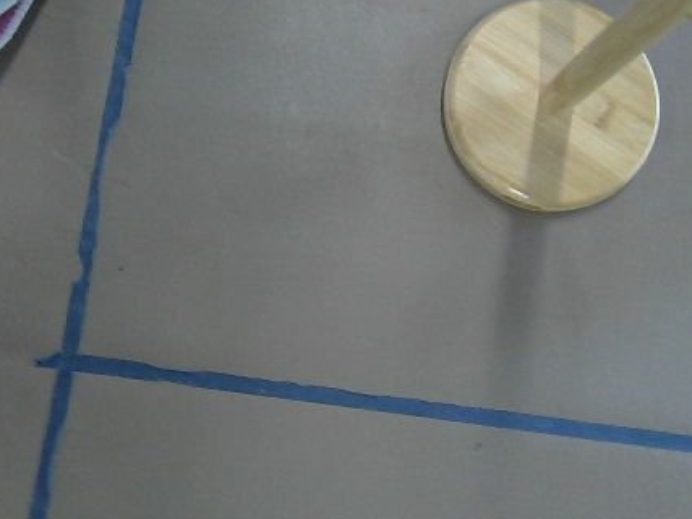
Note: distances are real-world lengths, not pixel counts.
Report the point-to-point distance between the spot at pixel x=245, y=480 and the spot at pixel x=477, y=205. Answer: 21.5 centimeters
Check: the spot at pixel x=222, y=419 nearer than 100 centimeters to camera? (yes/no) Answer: yes
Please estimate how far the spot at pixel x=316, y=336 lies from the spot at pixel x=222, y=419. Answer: 7.2 centimeters
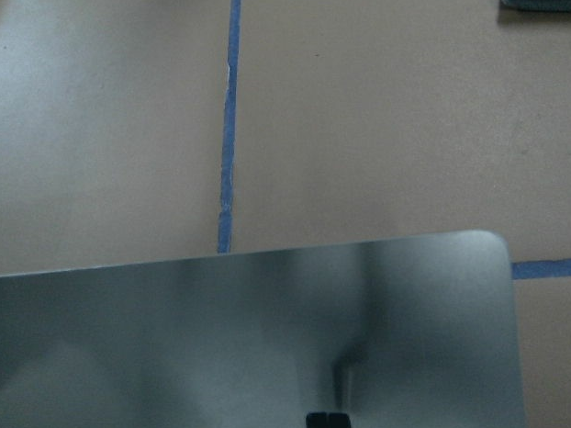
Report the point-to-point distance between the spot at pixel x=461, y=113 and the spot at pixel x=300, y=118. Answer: 11.6 centimeters
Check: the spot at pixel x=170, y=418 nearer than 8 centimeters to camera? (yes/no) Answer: no
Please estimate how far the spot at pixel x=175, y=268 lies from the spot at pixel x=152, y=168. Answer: 20.3 centimeters
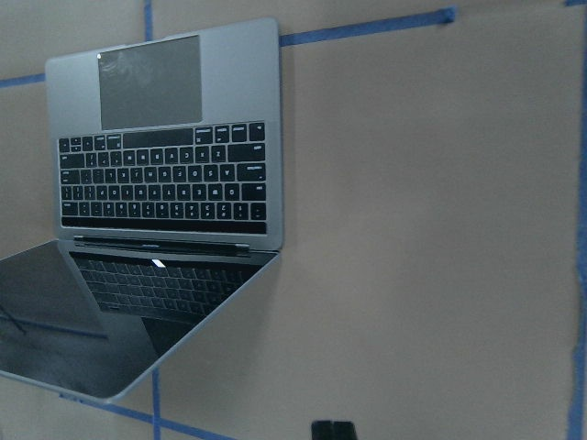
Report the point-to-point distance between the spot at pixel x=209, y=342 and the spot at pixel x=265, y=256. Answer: 12.3 centimeters
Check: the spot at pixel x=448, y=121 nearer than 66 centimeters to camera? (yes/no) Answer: yes
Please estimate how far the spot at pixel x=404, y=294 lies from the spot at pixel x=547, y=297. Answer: 10.4 centimeters
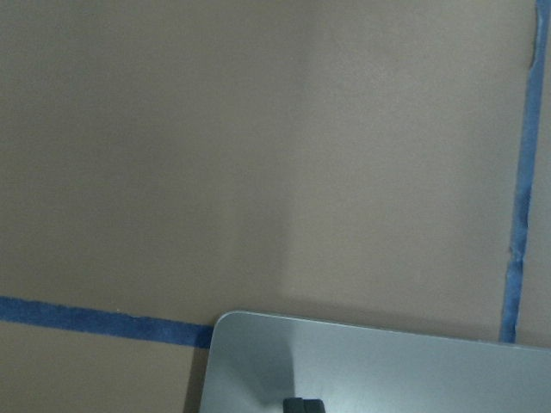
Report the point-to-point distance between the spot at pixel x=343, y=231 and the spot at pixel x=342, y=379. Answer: 6.7 centimeters
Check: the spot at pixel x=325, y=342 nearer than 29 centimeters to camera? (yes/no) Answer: yes
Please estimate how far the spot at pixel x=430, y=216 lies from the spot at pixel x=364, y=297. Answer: 5.2 centimeters
